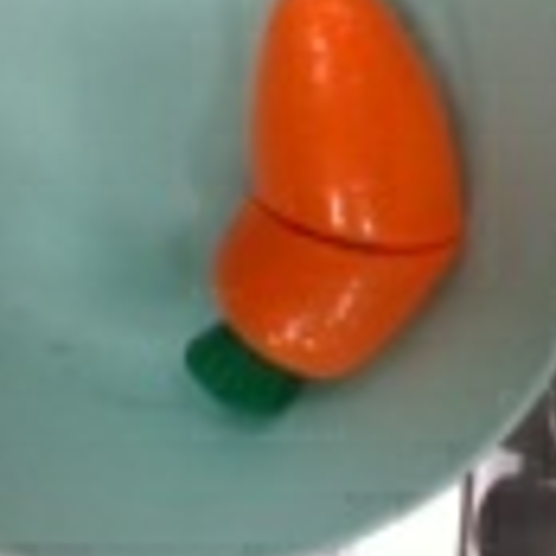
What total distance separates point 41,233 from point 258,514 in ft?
0.212

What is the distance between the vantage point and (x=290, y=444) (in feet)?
0.552

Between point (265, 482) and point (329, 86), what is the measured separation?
0.067 m

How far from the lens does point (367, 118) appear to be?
0.472 ft

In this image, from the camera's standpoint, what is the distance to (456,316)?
157 mm

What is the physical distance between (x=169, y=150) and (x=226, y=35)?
23 millimetres

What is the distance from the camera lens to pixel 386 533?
0.206 meters

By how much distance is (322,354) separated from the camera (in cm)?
15.7

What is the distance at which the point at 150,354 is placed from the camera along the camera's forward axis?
18.2 centimetres

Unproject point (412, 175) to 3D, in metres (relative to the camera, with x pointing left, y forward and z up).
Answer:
(-0.021, 0.148, 0.016)

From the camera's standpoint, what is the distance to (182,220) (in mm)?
179

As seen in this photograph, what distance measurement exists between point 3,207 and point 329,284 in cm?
6.4

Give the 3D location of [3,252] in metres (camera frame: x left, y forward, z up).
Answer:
(0.049, 0.179, 0.005)

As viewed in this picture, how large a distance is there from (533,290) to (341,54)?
4.5cm

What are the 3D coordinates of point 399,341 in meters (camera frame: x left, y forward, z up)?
(-0.021, 0.166, -0.011)

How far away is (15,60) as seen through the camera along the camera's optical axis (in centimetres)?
17.1

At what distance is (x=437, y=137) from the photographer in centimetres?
15.0

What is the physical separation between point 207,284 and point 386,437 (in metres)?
0.045
